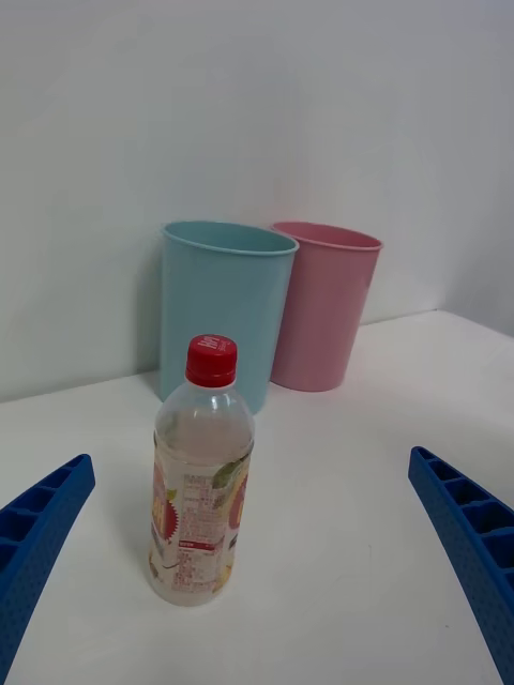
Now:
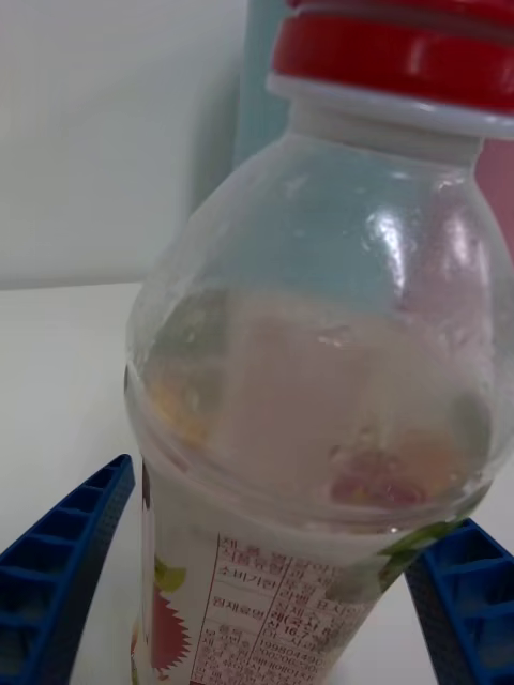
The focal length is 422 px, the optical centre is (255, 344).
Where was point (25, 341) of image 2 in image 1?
[43, 433]
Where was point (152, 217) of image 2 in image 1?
[111, 341]
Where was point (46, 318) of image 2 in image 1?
[51, 416]
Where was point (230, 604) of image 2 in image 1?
[189, 498]
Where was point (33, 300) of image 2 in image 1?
[38, 405]
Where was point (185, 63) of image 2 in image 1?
[127, 254]
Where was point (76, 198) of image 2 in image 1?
[63, 337]
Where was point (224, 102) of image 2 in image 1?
[151, 270]
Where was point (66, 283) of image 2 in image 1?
[56, 389]
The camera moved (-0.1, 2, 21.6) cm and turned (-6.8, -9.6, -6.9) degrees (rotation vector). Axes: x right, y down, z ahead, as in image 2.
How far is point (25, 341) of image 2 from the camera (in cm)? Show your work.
In image 1: (43, 433)
Lens distortion: small
Without the rotation = (43, 433) rotated by (6.8, 9.6, 6.9) degrees = (122, 358)
Parallax in x = 122 - 25 = 97 px
Pixels from centre = 122 - 255 = -133 px
Depth = (focal length * move right - pixels from centre * move ahead) / parallax = (422 * (-0.1) - (-133) * 21.6) / 97 = (-42.2 - (-2872.8)) / 97 = 2830.6 / 97 = 29.2 cm
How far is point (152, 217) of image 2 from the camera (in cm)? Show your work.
In image 1: (111, 341)
Lens distortion: small
Without the rotation = (111, 341) rotated by (6.8, 9.6, 6.9) degrees = (190, 279)
Parallax in y = 279 - 217 = 62 px
Pixels from centre = 279 - 344 = -65 px
Depth = (focal length * move down - pixels from centre * move ahead) / parallax = (422 * 2 - (-65) * 21.6) / 62 = (844 - (-1404)) / 62 = 2248 / 62 = 36.3 cm
